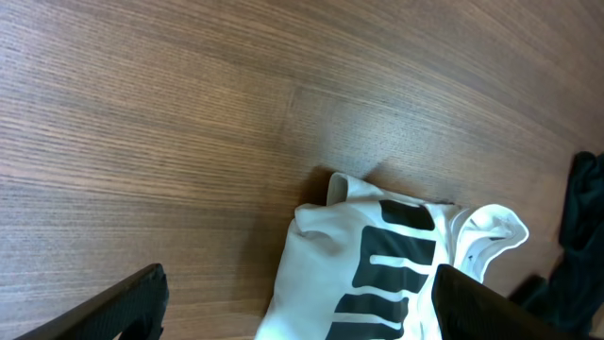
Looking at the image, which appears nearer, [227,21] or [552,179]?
[227,21]

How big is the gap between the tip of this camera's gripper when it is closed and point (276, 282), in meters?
0.169

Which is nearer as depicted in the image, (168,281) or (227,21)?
(227,21)

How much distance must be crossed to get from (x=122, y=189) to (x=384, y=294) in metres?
0.202

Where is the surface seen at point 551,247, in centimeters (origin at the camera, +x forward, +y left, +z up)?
(49.3, -40.5, -12.5)

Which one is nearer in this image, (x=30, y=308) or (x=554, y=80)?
(x=30, y=308)

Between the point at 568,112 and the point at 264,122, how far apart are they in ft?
1.355

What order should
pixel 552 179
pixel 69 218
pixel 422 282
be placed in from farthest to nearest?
pixel 552 179
pixel 422 282
pixel 69 218

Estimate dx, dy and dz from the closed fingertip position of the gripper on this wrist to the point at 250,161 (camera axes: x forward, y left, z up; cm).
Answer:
(13.1, 3.7, 4.1)

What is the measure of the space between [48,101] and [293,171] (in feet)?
0.518

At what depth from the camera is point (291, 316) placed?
238 millimetres

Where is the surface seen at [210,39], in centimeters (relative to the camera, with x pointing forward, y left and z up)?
(19.1, 5.8, 8.2)

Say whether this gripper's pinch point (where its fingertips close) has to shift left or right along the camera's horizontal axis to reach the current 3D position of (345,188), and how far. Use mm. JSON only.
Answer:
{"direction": "right", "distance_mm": 36}

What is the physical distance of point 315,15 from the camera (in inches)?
8.46

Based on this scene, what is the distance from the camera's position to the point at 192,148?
206 millimetres

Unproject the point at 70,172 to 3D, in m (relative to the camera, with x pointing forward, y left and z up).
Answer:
(0.180, 0.138, -0.001)

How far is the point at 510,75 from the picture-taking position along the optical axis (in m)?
0.322

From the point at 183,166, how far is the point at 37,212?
86 mm

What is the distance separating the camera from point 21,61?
6.18 inches

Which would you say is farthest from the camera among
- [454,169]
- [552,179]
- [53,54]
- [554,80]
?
[552,179]

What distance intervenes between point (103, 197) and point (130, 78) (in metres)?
0.076

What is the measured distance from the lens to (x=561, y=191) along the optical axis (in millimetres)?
449

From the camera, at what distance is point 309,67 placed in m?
0.224

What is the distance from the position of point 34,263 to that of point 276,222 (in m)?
0.159

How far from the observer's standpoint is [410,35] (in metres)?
0.253

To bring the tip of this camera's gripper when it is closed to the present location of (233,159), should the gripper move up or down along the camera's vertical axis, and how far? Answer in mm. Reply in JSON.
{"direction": "up", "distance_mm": 42}

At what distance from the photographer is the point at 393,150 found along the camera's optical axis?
0.283 meters
